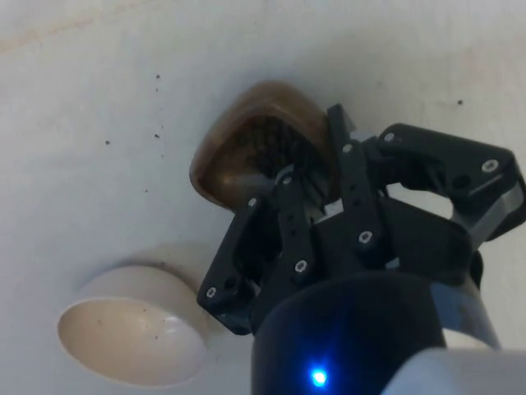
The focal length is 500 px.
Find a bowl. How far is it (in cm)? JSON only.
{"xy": [131, 332], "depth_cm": 44.8}
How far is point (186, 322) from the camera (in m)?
0.360
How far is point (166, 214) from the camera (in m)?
0.373
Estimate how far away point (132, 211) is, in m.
0.375
